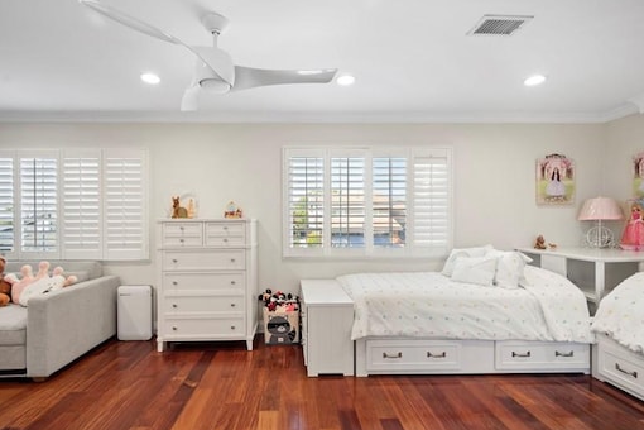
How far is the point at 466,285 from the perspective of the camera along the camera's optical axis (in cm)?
325

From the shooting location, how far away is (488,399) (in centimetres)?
255

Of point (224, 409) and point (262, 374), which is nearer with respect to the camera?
point (224, 409)

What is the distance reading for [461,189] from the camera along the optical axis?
4182 millimetres

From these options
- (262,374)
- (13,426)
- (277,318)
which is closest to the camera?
(13,426)

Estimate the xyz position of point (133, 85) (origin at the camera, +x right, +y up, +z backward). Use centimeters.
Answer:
(-175, 119, -305)

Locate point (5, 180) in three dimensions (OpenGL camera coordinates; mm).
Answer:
(-3664, 402, -3711)

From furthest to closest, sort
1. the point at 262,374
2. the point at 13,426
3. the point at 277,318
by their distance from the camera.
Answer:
the point at 277,318 > the point at 262,374 > the point at 13,426

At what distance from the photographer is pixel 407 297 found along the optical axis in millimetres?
2890

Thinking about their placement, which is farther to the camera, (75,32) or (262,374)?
(262,374)

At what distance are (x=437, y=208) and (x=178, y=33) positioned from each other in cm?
318

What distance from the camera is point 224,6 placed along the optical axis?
1969 mm

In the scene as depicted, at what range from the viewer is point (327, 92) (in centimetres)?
335

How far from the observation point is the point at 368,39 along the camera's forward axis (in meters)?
2.40

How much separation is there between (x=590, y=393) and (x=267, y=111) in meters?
3.88

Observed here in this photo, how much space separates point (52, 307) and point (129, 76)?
6.75ft

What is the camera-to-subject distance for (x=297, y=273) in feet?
13.1

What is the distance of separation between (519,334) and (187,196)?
3576 mm

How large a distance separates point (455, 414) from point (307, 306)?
129cm

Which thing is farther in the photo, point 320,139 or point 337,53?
point 320,139

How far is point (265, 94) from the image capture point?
11.1ft

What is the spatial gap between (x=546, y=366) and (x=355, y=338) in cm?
166

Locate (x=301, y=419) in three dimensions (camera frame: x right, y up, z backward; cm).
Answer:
(-14, -135, -220)
